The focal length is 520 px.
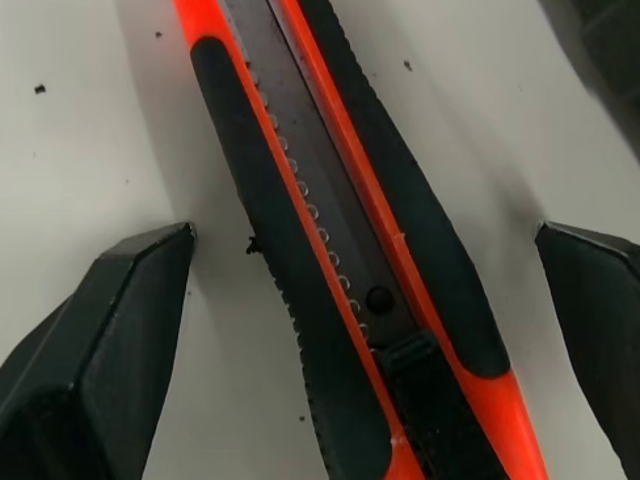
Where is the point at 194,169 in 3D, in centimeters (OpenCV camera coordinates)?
(-2.4, -1.4, 10.0)

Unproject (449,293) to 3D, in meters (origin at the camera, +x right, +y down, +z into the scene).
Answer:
(0.022, 0.009, 0.089)

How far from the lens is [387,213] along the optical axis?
0.091m

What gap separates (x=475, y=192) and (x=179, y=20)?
0.224 ft

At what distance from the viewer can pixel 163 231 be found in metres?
0.094

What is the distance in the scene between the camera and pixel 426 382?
84mm

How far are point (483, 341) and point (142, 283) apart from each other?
55 mm

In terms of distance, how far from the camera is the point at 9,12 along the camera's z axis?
0.329 feet

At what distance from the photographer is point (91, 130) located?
10.0 cm

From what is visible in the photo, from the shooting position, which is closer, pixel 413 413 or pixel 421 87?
pixel 413 413

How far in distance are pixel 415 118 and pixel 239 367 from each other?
6.0 cm

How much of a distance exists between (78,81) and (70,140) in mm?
12

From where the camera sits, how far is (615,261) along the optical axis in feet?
0.249

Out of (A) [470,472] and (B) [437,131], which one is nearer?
(A) [470,472]

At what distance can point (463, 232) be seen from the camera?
0.343ft

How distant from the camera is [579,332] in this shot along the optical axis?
3.45 inches

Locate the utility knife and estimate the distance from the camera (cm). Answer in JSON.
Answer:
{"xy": [337, 252], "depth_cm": 9.1}
